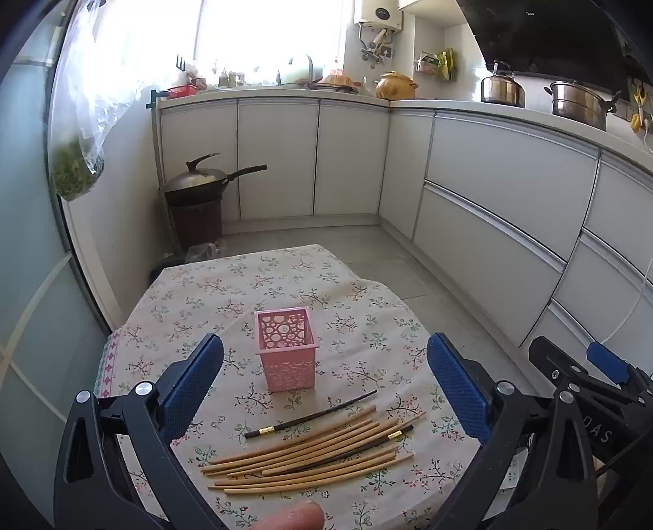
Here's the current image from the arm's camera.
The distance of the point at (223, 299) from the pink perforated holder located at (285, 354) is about two hundred sixty millimetres.
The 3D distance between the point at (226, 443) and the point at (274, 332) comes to one hundred seventy-eight millimetres.
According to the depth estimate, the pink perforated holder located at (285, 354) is two hundred eighty-six millimetres from the camera.
